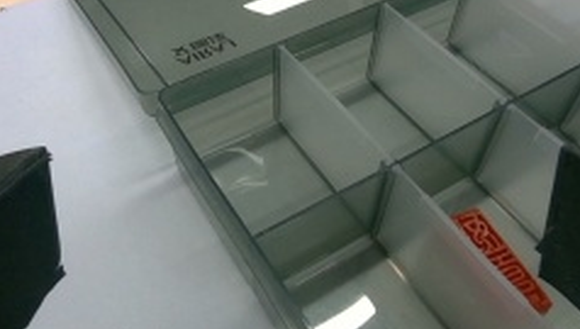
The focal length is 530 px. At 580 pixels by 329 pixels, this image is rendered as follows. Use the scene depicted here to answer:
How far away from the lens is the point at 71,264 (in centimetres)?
18.3

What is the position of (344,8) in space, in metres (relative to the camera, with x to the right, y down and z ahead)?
(0.028, -0.082, 0.274)

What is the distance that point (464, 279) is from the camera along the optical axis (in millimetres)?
154

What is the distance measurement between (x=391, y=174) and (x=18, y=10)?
223mm

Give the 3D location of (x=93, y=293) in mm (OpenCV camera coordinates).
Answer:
(-66, 43, 177)

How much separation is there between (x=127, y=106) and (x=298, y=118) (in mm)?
80

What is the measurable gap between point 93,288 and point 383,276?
0.099m

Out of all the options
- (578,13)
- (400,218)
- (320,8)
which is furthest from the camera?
(320,8)

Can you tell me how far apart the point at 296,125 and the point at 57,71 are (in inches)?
4.74

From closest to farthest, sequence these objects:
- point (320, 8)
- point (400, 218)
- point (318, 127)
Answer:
point (400, 218) < point (318, 127) < point (320, 8)

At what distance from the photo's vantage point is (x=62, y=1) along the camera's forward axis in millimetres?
275

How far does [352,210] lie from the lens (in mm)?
169

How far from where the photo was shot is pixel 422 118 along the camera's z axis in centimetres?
22.1

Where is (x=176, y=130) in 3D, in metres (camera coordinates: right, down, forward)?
(-0.037, -0.011, 0.171)

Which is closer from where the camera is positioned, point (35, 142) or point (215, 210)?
point (215, 210)

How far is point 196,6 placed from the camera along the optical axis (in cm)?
26.1

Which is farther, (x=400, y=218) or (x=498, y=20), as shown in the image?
(x=498, y=20)

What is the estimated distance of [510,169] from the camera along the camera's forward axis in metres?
0.191

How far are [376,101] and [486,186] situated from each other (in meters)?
0.058

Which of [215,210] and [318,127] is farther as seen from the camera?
[318,127]

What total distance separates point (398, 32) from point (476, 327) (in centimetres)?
11.1

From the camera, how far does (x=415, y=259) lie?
17.3 cm

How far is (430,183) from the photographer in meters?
0.192
